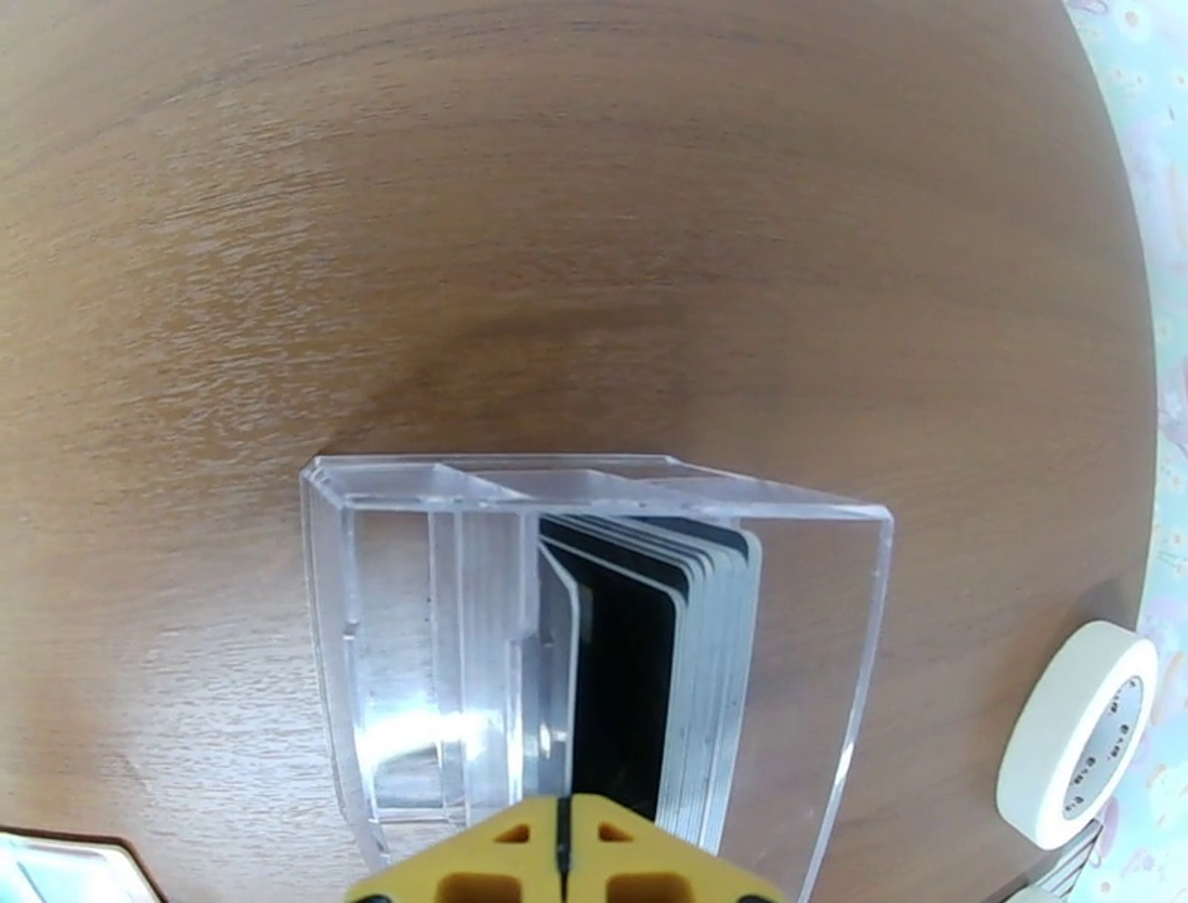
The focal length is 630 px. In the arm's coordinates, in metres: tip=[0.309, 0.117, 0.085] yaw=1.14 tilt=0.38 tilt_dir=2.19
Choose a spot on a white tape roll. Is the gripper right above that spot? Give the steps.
White tape roll: at (1074, 741)
Spot straight below the gripper: (534, 641)
Gap right in the picture: about 0.227 m
Gap up in the picture: about -0.075 m
Picture right, in the arm's axes = (cos(yaw), sin(yaw)) = (cos(1.14), sin(1.14)) = (0.418, 0.909)
Picture up, in the arm's axes = (-sin(yaw), cos(yaw)) = (-0.909, 0.418)
Move = gap right * picture right + gap up * picture up = 0.227 * (0.418, 0.909) + (-0.075) * (-0.909, 0.418) = (0.163, 0.175) m
New position = tip + move = (0.309, 0.117) + (0.163, 0.175) = (0.472, 0.292) m
Distance to move = sqrt(0.163^2 + 0.175^2) = 0.239 m
Lined up (within 0.02 m)? 0.239 >= 0.02, so no
